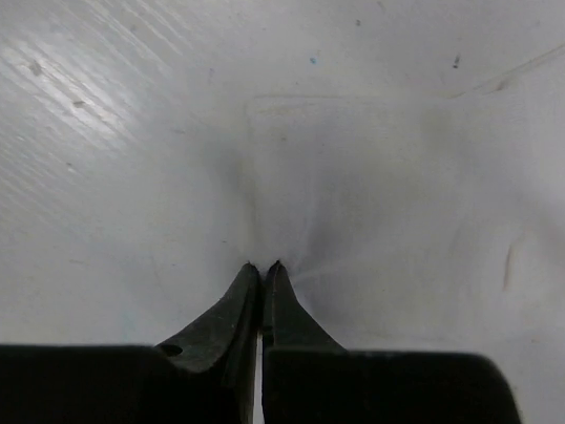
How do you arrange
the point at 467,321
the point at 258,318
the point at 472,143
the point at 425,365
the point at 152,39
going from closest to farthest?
the point at 425,365 < the point at 258,318 < the point at 152,39 < the point at 472,143 < the point at 467,321

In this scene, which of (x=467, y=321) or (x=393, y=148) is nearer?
(x=393, y=148)

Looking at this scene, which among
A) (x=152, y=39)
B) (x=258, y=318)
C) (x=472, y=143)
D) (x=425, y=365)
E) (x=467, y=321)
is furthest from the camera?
(x=467, y=321)

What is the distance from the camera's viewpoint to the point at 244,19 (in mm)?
123

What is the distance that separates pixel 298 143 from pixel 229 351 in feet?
0.263

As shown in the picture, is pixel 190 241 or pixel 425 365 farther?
pixel 190 241

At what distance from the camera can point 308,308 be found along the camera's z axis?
0.161 meters

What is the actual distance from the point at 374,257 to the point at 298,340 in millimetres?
82

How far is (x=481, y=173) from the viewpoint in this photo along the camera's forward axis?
0.488 feet

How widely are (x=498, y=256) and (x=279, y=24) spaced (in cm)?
11.9

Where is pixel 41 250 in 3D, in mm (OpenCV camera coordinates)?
(-84, 13, 142)

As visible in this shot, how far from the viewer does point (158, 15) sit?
0.121 metres

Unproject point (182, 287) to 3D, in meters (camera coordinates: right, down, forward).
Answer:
(-0.037, 0.028, 0.152)

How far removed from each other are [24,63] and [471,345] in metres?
0.196

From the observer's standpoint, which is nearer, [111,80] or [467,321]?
[111,80]

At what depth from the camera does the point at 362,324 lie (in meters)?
0.167

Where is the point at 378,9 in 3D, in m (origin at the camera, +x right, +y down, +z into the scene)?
(0.029, -0.061, 0.126)

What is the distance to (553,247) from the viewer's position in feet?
0.536

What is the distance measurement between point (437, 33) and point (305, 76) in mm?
44

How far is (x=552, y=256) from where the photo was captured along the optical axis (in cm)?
16.5

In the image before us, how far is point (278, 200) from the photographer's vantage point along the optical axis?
144 millimetres

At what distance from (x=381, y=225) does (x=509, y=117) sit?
2.24 inches

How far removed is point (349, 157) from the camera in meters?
0.142
